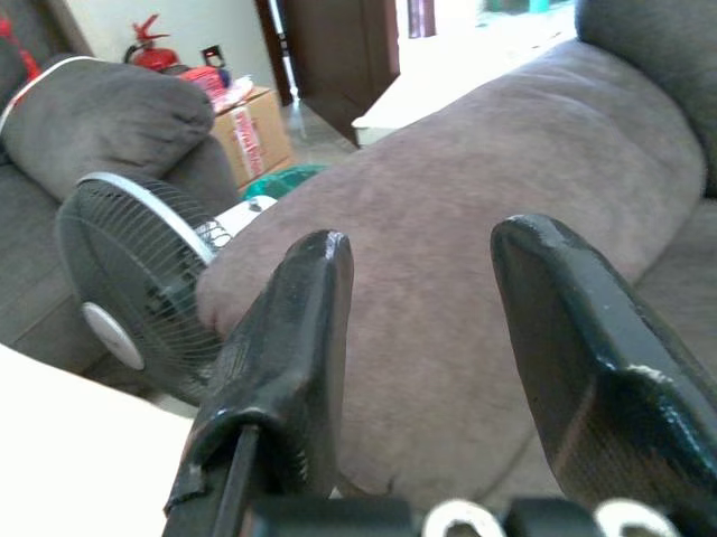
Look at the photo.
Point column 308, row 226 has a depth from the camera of 34.0 centimeters.
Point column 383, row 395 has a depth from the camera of 27.4 centimeters.
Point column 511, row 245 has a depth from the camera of 9.0 centimeters.
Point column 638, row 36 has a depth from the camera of 51.0 centimeters.
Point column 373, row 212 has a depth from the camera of 34.2 centimeters.
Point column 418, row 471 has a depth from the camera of 27.3 centimeters.
